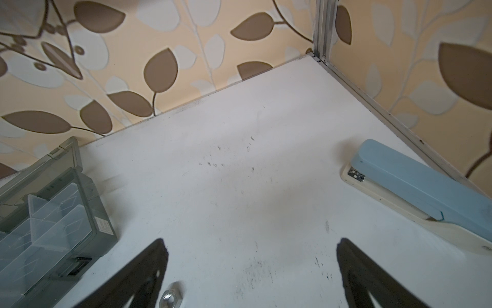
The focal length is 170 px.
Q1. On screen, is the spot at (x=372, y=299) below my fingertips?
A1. Yes.

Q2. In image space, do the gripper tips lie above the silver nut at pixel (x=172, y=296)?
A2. Yes.

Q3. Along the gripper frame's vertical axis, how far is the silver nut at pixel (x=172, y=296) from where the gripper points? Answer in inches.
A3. In the wrist view, the vertical jog that puts the tool tip in line with the silver nut at pixel (x=172, y=296) is 7.0 inches down.

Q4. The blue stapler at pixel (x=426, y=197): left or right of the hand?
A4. Compared with the jaws, the blue stapler at pixel (x=426, y=197) is off to the right.

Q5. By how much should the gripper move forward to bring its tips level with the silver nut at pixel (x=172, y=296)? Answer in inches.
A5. The remaining forward travel before the fingers are even with the silver nut at pixel (x=172, y=296) is 2.5 inches.

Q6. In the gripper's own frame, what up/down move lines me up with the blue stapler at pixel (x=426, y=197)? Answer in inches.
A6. The TCP, moving up or down in the tool frame to center on the blue stapler at pixel (x=426, y=197), needs to go 1.5 inches down.

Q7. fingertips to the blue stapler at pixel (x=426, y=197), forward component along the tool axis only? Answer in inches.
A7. Along the gripper's pointing direction, the blue stapler at pixel (x=426, y=197) lies ahead of the fingertips by 3.4 inches.

